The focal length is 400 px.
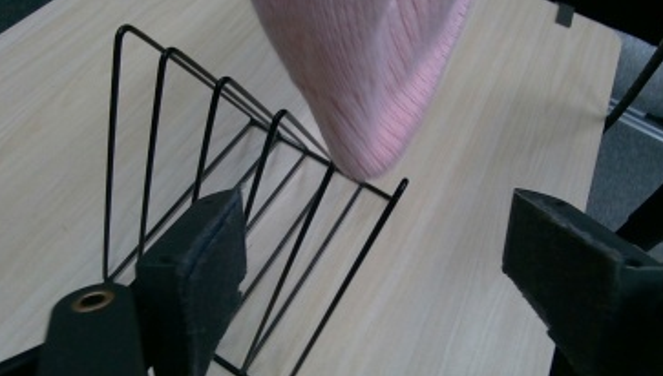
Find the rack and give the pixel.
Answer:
(307, 212)

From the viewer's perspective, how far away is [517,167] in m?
0.41

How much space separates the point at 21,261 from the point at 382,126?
330 millimetres

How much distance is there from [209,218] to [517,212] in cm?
7.2

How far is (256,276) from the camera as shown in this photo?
323mm

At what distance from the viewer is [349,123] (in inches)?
4.56

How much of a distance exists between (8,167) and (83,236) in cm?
9.9

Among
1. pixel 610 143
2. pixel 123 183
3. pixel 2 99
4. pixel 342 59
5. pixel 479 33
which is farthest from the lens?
pixel 610 143

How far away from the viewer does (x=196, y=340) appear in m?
0.07

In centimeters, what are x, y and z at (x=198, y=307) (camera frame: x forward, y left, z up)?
(7.4, 2.5, -2.2)

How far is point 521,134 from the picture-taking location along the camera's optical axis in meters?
0.43

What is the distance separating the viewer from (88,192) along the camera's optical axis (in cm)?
34.5

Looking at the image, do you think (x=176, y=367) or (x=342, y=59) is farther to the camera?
(x=342, y=59)

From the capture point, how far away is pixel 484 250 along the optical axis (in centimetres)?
35.7

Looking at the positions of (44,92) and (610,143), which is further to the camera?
(610,143)

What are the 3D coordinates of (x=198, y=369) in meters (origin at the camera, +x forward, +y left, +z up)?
(0.076, 0.025, -0.035)

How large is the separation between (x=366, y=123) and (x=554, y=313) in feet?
0.22

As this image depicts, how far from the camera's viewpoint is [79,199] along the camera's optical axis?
341 millimetres
